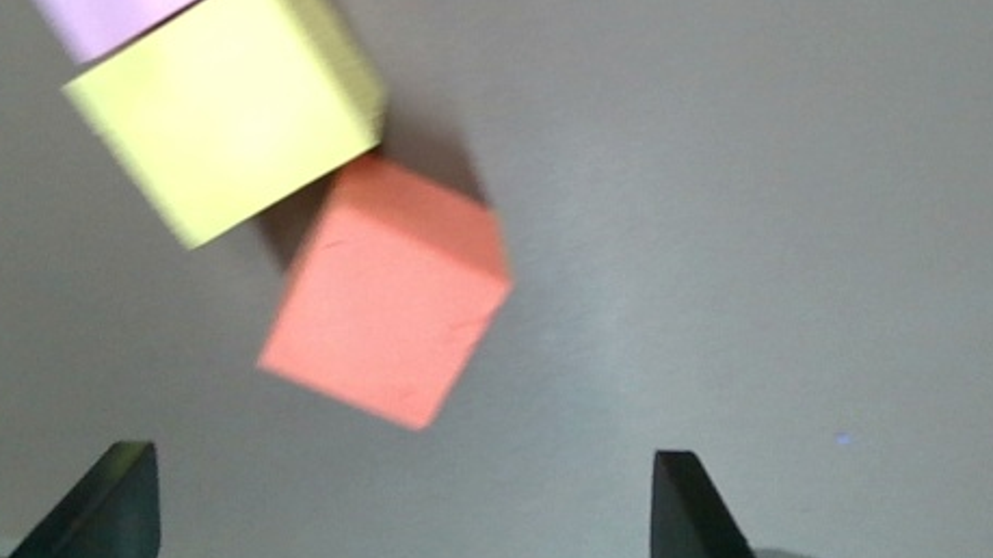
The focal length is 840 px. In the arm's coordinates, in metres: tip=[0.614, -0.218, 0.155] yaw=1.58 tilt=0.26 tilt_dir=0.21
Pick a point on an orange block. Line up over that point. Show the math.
Orange block: pixel (401, 273)
Where the gripper would land: (407, 267)
Gap right in the picture ≈ -0.002 m
Gap up in the picture ≈ -0.002 m
Picture right, in the arm's axes = (cos(yaw), sin(yaw)) = (cos(1.58), sin(1.58)) = (-0.009, 1.000)
Picture up, in the arm's axes = (-sin(yaw), cos(yaw)) = (-1.000, -0.009)
Move = gap right × picture right + gap up × picture up = -0.002 × (-0.009, 1.000) + (-0.002) × (-1.000, -0.009) = (0.002, -0.002) m
Goal = tip + move = (0.614, -0.218) + (0.002, -0.002) = (0.616, -0.220) m
Length of the move = √(0.002² + (-0.002)²) = 0.003 m
Lined up before the move (within 0.02 m)? 0.003 < 0.02, so yes
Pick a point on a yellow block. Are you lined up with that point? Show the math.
Yellow block: pixel (243, 100)
Where the gripper would land: (407, 267)
Gap right in the picture ≈ -0.045 m
Gap up in the picture ≈ 0.054 m
Picture right, in the arm's axes = (cos(yaw), sin(yaw)) = (cos(1.58), sin(1.58)) = (-0.009, 1.000)
Picture up, in the arm's axes = (-sin(yaw), cos(yaw)) = (-1.000, -0.009)
Move = gap right × picture right + gap up × picture up = -0.045 × (-0.009, 1.000) + 0.054 × (-1.000, -0.009) = (-0.054, -0.045) m
Goal = tip + move = (0.614, -0.218) + (-0.054, -0.045) = (0.560, -0.263) m
Length of the move = √((-0.054)² + (-0.045)²) = 0.070 m
Lined up (within 0.02 m)? 0.070 ≥ 0.02, so no
